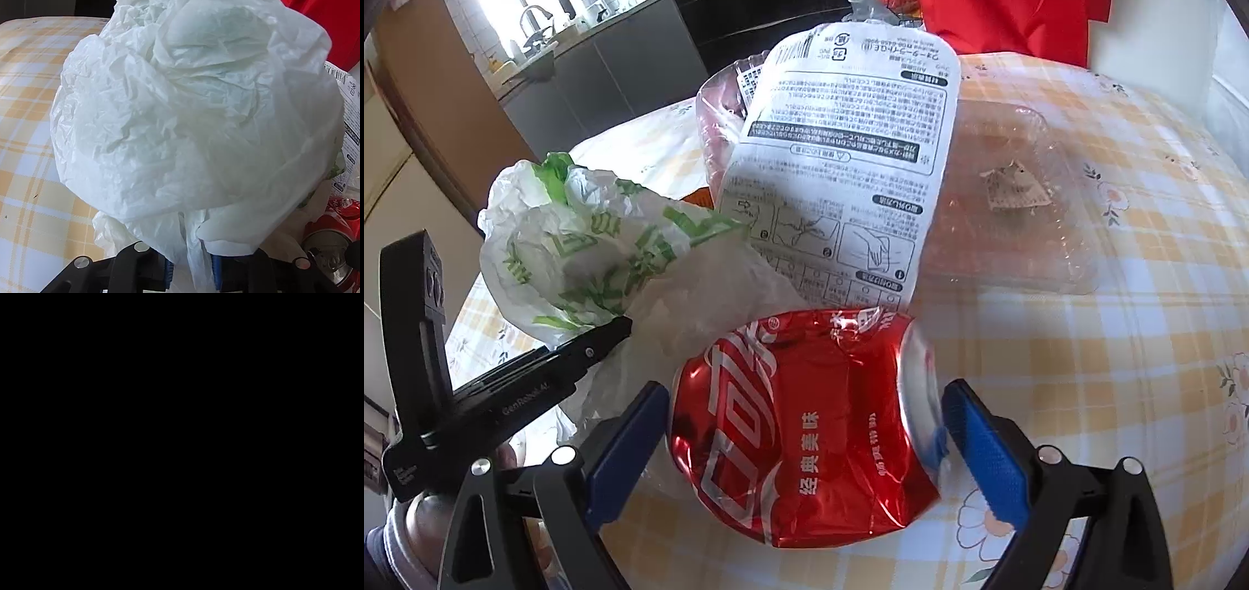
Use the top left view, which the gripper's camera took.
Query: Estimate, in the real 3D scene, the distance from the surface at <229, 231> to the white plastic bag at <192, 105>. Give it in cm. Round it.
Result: approximately 5 centimeters
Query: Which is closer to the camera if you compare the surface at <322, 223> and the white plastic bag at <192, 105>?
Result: the white plastic bag at <192, 105>
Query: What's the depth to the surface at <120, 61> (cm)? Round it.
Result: approximately 7 centimeters
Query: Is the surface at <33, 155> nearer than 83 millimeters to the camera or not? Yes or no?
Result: no
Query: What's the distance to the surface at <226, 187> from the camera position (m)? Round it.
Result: approximately 0.07 meters
